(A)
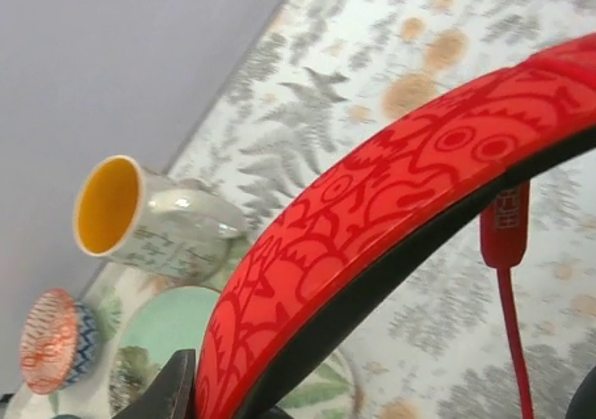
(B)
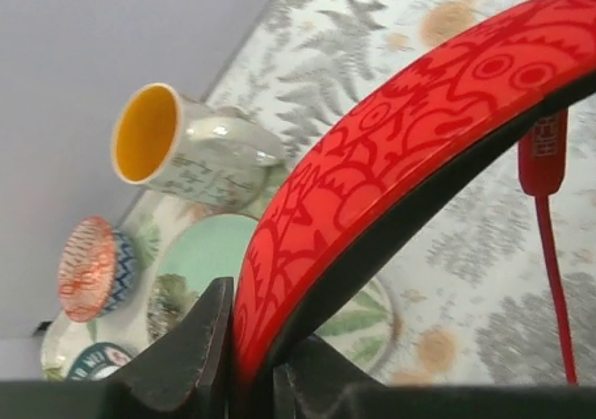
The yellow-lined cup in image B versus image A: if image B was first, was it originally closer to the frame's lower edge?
No
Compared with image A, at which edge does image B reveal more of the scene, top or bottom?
Bottom
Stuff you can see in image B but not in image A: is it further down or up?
Down
